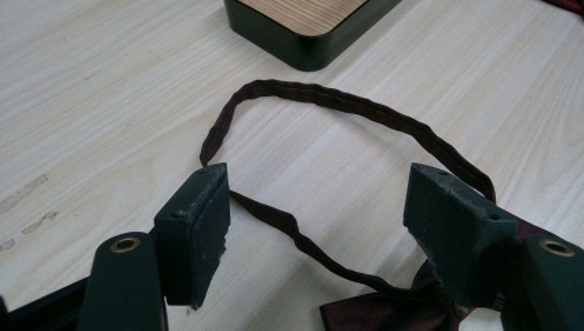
Of the spot at 491,242 and the spot at 347,98, is the latter farther from the camera? Reply YES or NO.
YES
What is the direct line distance between the spot at 340,302 and the spot at 327,200 (metres)?
approx. 0.053 metres
Need depth of the spot at 570,235 from the camera. In metres, please.
approx. 0.159 metres
Along the viewing direction, how far away is the spot at 289,32 (metres)?
approx. 0.194 metres
Tell me the distance from the viewpoint to the spot at 340,302. In metres, please.
approx. 0.140 metres
How far from the camera would you say the spot at 72,207 is (metres)?
approx. 0.166 metres
